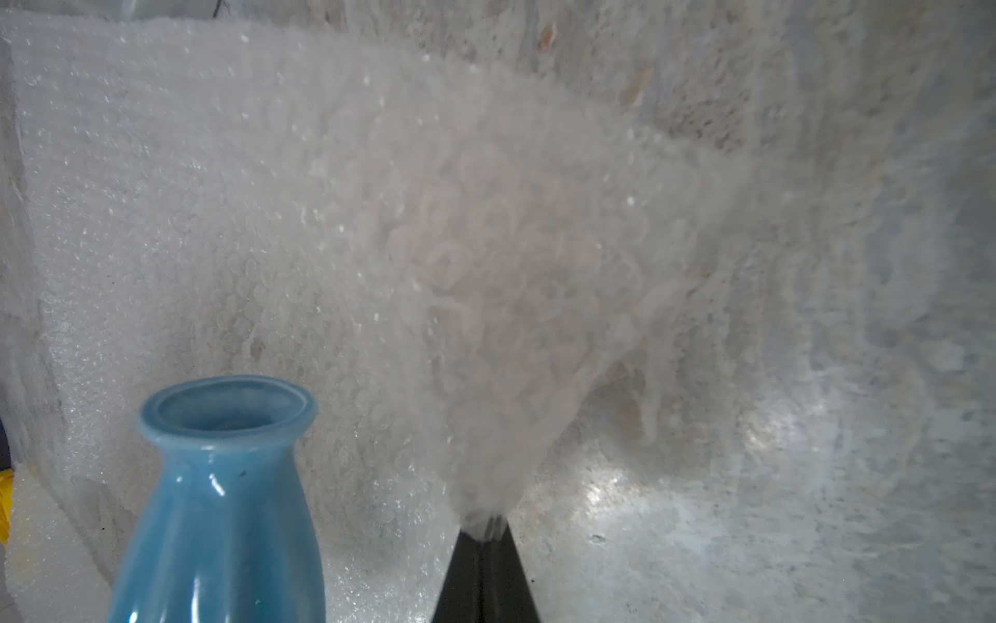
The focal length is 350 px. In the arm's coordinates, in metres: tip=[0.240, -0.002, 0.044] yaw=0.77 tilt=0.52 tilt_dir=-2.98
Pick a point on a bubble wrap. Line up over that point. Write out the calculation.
Bubble wrap: at (385, 226)
Where the gripper would land: (527, 460)
Error right in the picture ≈ -0.052 m
Error up in the picture ≈ 0.077 m
Picture right, in the arm's axes = (cos(yaw), sin(yaw)) = (cos(0.77), sin(0.77)) = (0.718, 0.696)
Picture up, in the arm's axes = (-sin(yaw), cos(yaw)) = (-0.696, 0.718)
Move = error right × picture right + error up × picture up = -0.052 × (0.718, 0.696) + 0.077 × (-0.696, 0.718) = (-0.091, 0.019) m
New position = tip + move = (0.240, -0.002) + (-0.091, 0.019) = (0.149, 0.017) m
Distance to move = √((-0.091)² + 0.019²) = 0.093 m
Already lined up (within 0.02 m)? 0.093 ≥ 0.02, so no
